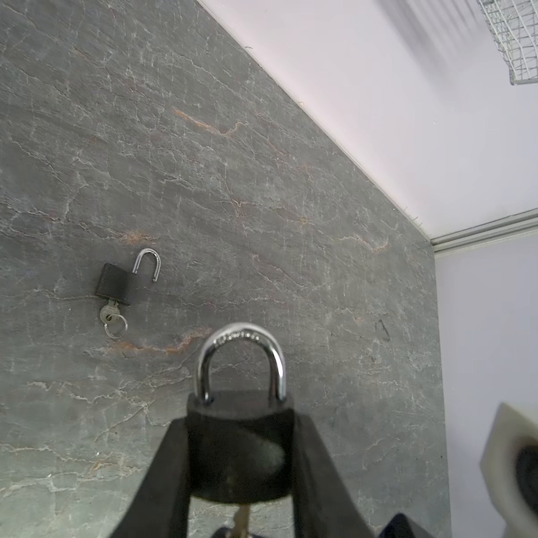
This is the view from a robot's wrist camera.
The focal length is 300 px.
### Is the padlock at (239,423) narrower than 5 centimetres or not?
yes

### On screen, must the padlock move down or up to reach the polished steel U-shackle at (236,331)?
up

